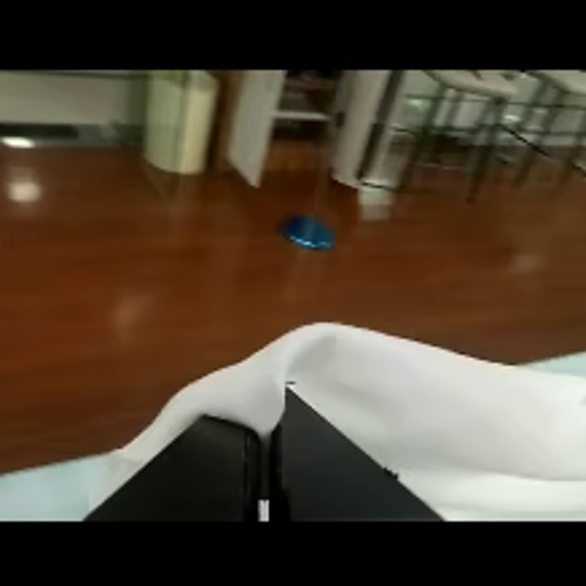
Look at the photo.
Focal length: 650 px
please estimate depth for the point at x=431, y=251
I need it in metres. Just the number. 2.36
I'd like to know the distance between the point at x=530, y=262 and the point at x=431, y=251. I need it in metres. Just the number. 0.44
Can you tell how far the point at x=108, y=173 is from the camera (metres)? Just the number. 2.19
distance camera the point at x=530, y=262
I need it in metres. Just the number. 2.51
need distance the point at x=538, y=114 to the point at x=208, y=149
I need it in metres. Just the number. 1.93
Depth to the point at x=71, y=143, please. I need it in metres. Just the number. 2.31
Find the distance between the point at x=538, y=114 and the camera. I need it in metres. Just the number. 3.42
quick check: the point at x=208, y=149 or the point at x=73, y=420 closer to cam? point at x=73, y=420
